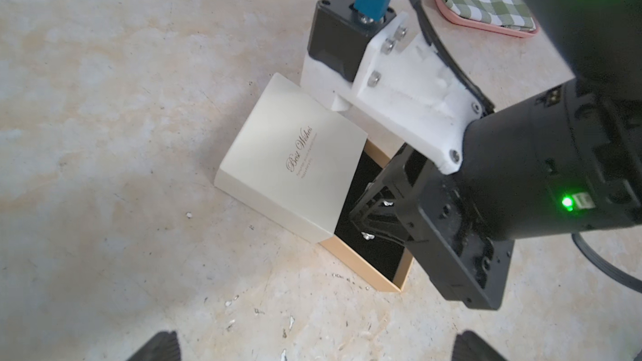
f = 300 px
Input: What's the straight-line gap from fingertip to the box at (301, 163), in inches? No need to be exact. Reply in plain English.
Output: The distance from the fingertips to the box at (301, 163) is 5in.
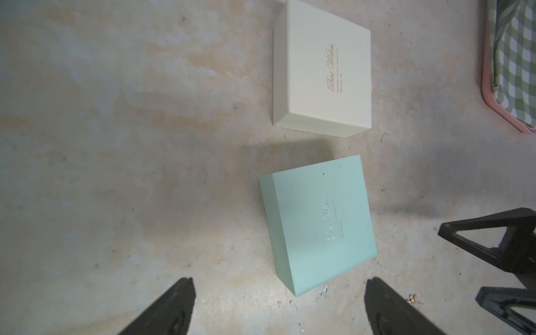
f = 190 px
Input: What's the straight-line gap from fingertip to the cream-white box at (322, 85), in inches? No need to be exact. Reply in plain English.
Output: The distance from the fingertips to the cream-white box at (322, 85) is 6in.
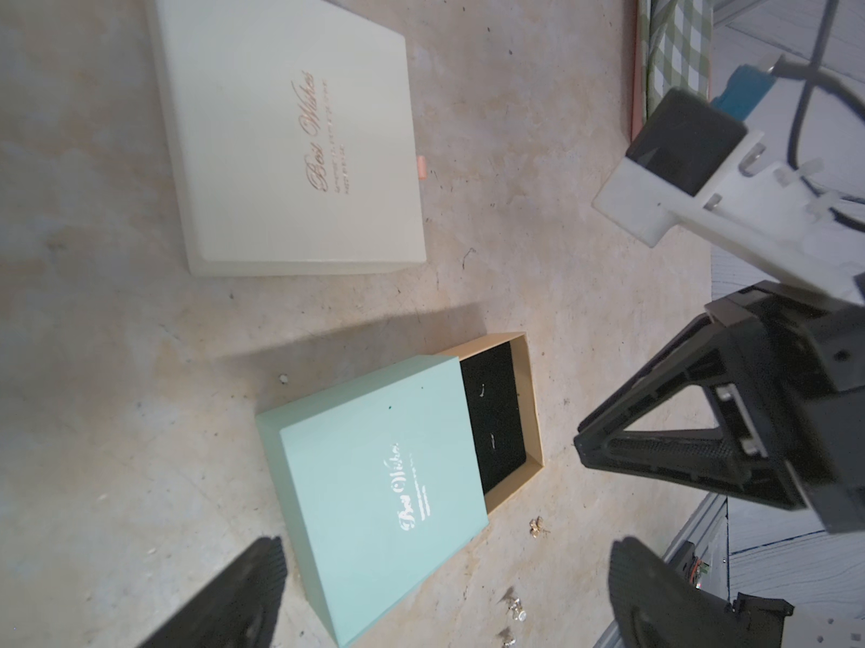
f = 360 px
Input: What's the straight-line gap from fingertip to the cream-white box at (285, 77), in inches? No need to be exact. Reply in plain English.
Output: The distance from the fingertips to the cream-white box at (285, 77) is 6in.
